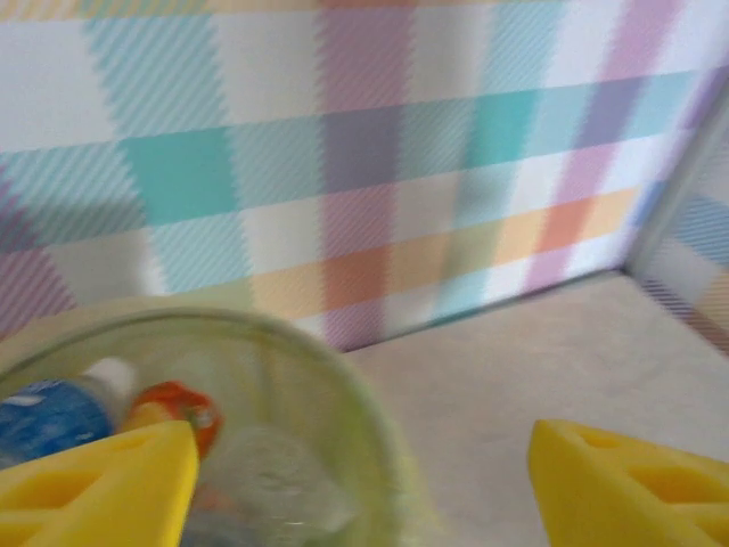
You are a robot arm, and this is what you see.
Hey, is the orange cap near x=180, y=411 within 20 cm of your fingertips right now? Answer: no
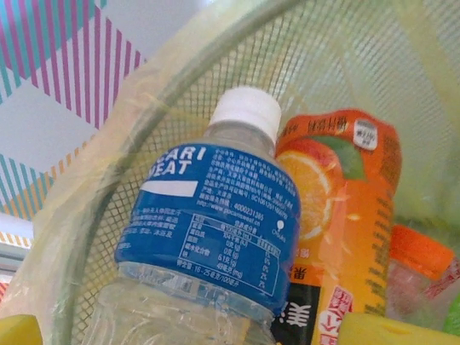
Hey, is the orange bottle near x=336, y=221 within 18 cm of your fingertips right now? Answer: yes
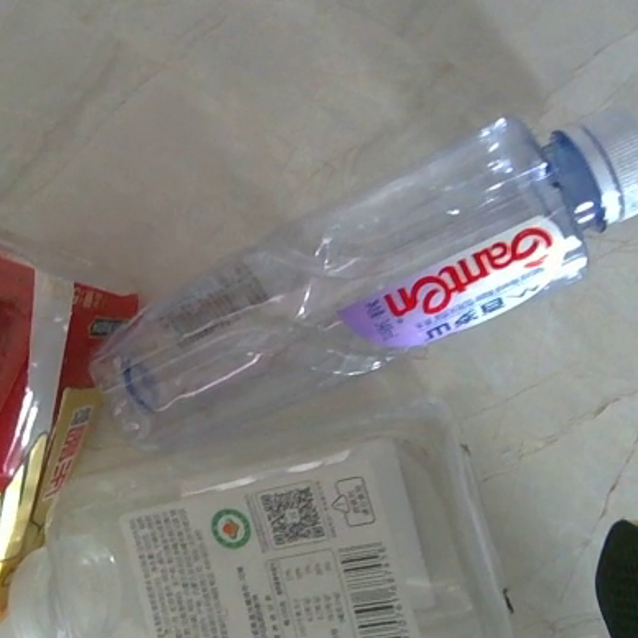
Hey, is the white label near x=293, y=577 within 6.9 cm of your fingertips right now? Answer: no
